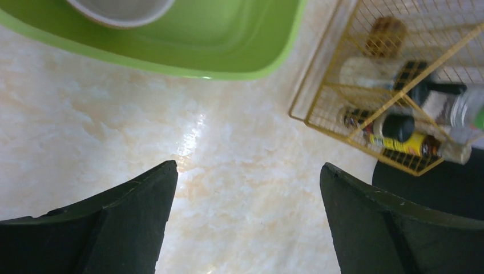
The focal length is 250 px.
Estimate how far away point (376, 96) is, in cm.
34.7
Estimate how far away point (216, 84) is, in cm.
32.7
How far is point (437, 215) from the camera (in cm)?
7.4
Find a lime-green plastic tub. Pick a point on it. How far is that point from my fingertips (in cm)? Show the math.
Where the fingertips would meet: pixel (246, 169), depth: about 14.9 cm
Lime-green plastic tub: pixel (221, 39), depth: about 30.9 cm
Forward = object depth - fingertip depth = 30.9 - 14.9 = 16.0 cm
Right of the fingertips: about -3.1 cm
Down from the fingertips: about -14.1 cm
Straight-line distance = sqrt(forward^2 + right^2 + down^2) = sqrt(16.0^2 + (-3.1)^2 + (-14.1)^2) = 21.6 cm
